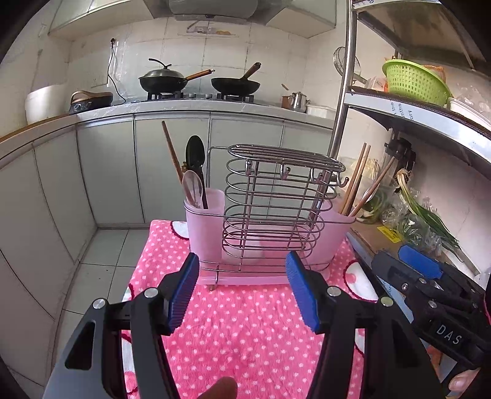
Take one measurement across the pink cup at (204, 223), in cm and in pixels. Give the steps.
True size ≈ 5.1 cm
Endpoints: (187, 223), (222, 225)
Size in the image = √((222 - 187)² + (225 - 223)²) = 35 px
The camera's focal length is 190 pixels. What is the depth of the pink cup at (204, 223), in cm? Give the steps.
Depth = focal length × true size / size in the image = 190 × 5.1 / 35 = 27.7 cm
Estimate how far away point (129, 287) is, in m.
0.274
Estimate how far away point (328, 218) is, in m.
0.265
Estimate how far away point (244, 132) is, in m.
0.930
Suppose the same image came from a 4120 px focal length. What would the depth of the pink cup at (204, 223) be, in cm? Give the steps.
Depth = focal length × true size / size in the image = 4120 × 5.1 / 35 = 600.3 cm
